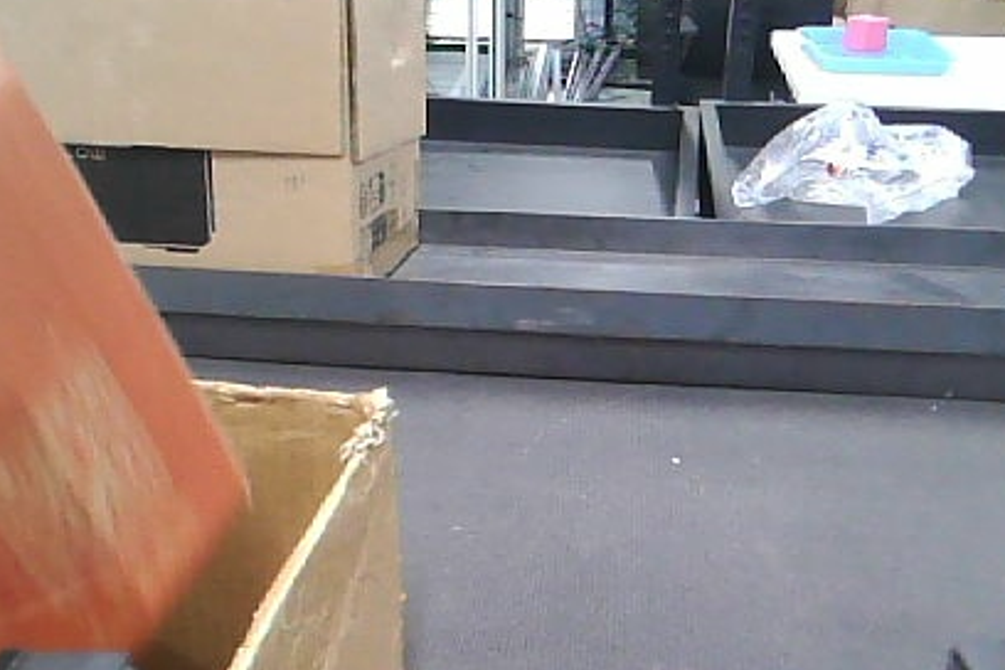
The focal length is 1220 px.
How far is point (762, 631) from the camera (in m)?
0.661
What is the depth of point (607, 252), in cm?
118.2
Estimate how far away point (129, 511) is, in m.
0.356
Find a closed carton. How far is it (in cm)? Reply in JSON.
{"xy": [87, 65], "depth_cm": 85.7}
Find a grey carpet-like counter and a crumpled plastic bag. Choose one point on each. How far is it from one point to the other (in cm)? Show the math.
Grey carpet-like counter: pixel (725, 585), depth ~ 69.9 cm
Crumpled plastic bag: pixel (853, 163), depth ~ 153.9 cm
Difference in the image plane ~ 50.2 cm
Depth difference = 153.9 - 69.9 = 84.0 cm
Distance = sqrt(difference in the image plane**2 + depth difference**2) = sqrt(50.2**2 + 84.0**2) = 97.9 cm
